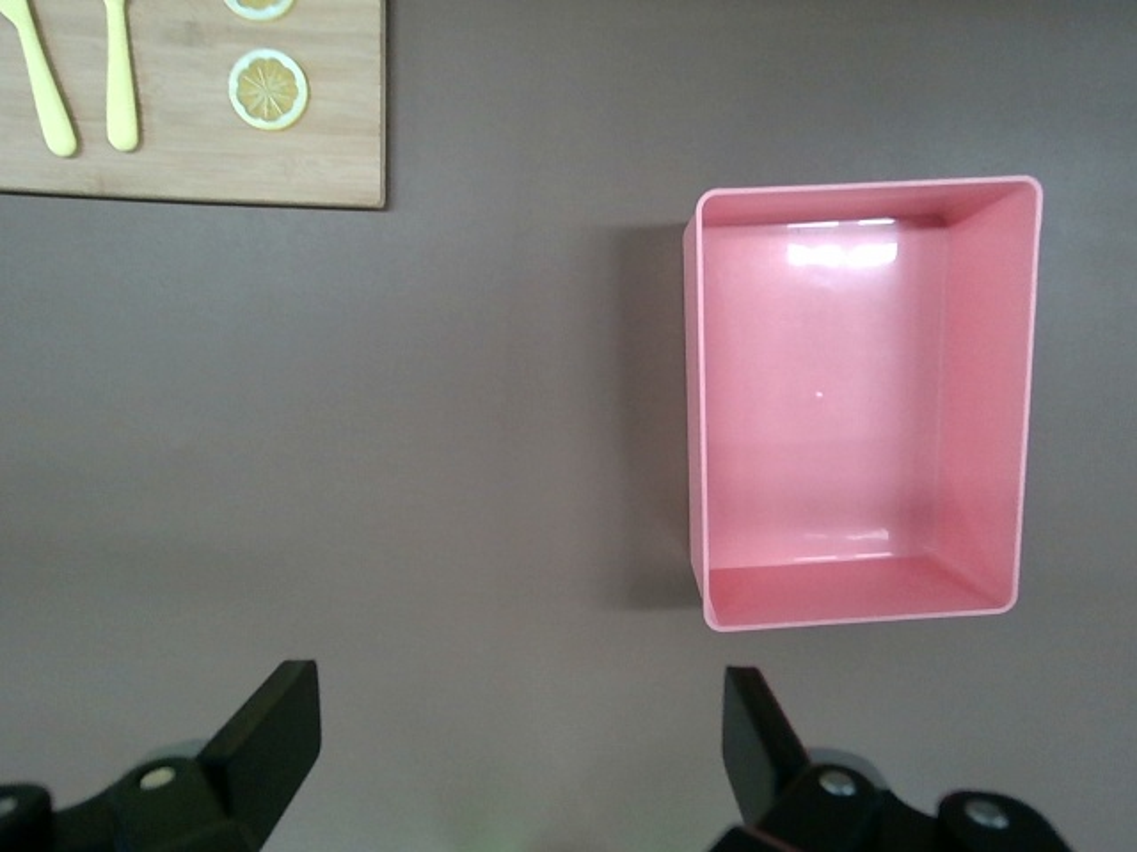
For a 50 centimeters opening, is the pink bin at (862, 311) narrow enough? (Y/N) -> Y
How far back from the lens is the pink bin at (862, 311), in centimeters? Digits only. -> 58
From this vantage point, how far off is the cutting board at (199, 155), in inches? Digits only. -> 21
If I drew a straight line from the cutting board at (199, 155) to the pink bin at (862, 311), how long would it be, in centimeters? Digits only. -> 55
